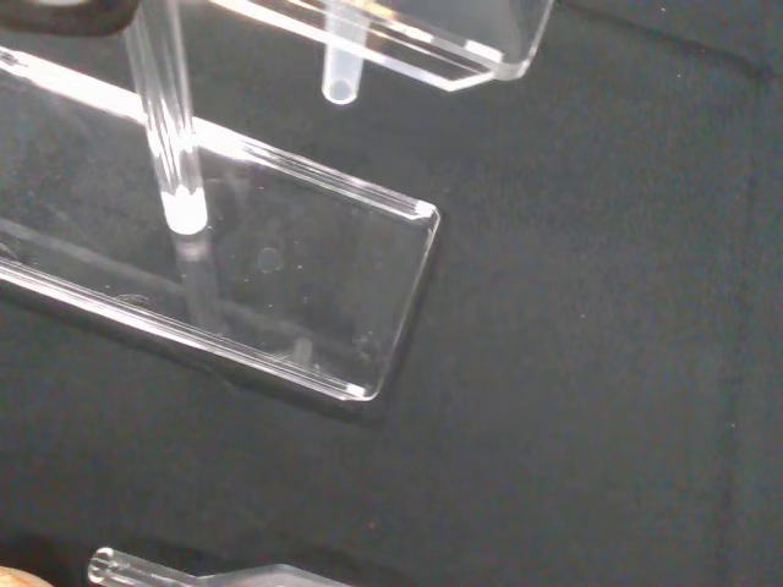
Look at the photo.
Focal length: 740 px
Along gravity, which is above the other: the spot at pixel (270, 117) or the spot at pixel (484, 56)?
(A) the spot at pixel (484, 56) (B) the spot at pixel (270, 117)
A
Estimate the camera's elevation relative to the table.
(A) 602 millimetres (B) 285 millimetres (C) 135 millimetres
B
